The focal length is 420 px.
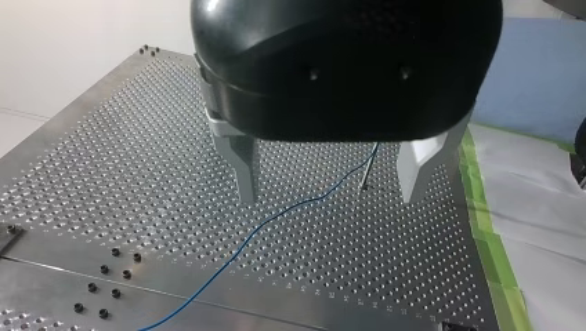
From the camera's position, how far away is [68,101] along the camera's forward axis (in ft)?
5.971

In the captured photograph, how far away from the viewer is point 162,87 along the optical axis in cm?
94.2

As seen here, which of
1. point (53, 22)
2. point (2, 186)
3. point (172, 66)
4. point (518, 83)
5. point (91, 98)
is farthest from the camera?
point (53, 22)

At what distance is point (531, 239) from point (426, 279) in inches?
10.18

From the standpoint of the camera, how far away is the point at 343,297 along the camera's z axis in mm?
572

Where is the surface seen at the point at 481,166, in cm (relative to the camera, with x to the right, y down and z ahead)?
(40.0, -2.7, 91.8)

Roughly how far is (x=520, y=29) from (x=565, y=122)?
1.203 ft

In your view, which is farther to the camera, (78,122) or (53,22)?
(53,22)

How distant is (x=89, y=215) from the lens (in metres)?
0.609

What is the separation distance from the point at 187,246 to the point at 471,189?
56.0 centimetres

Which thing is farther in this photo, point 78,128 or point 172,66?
point 172,66

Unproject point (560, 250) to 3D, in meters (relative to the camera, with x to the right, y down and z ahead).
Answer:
(0.462, 0.126, 0.741)

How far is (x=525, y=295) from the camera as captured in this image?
63.6 centimetres

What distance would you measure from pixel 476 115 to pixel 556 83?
25.9 centimetres

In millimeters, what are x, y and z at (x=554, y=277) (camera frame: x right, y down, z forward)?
(415, 161, 680)

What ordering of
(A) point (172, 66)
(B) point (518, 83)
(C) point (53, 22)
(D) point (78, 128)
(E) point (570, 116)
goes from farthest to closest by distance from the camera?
(C) point (53, 22), (B) point (518, 83), (E) point (570, 116), (A) point (172, 66), (D) point (78, 128)

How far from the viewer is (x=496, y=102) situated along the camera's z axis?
1239 millimetres

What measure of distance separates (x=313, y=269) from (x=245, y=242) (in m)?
0.105

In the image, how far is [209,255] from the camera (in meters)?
0.588

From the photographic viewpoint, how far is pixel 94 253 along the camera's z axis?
22.02 inches

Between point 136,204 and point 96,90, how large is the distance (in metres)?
0.375

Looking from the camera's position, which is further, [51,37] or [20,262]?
[51,37]

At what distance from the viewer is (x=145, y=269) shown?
0.554 meters
